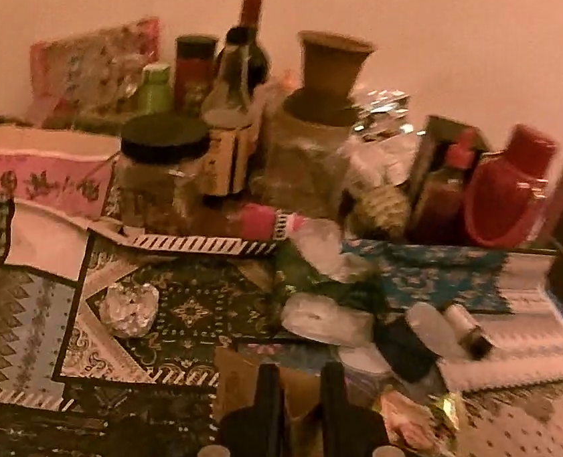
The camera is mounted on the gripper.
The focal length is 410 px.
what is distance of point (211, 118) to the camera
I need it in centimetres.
47.0
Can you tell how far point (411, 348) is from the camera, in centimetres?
32.9
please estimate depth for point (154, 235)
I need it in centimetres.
39.3
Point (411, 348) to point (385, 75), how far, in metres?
0.497
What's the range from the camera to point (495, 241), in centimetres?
46.2
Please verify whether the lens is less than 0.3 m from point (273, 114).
no
